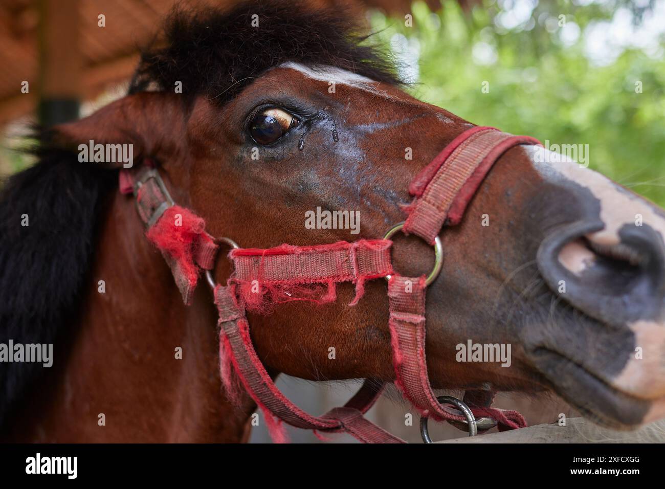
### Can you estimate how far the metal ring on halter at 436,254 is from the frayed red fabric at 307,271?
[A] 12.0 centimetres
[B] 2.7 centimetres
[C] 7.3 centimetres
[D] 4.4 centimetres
A

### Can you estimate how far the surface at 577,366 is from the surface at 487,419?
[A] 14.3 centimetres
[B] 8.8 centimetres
A

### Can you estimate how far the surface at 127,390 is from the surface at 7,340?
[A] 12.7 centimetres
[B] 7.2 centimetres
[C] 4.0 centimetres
A

